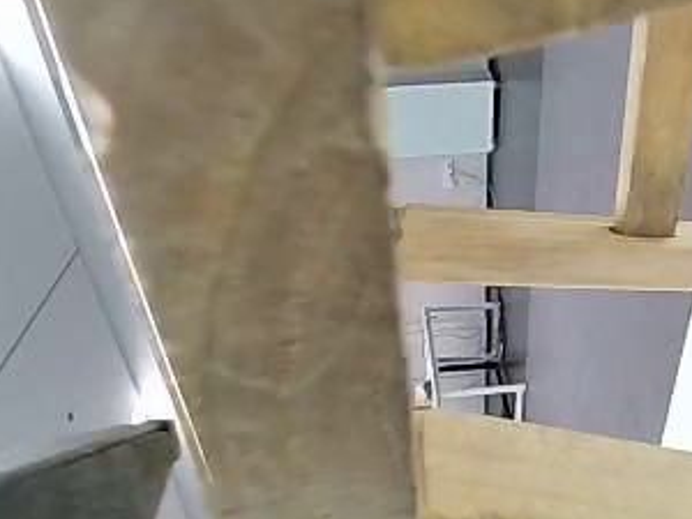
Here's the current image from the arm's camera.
Depth difference? the spot at pixel (644, 58) vs. the spot at pixel (204, 192). 163 millimeters
Guess how far the spot at pixel (220, 185) is from the lens. 68 millimeters
How far is the spot at pixel (213, 183) from me, looking through this camera? 67 millimeters
Quick one: depth of the spot at pixel (289, 215)? 68 millimeters
Depth reading at the spot at pixel (374, 241)? 69 millimeters
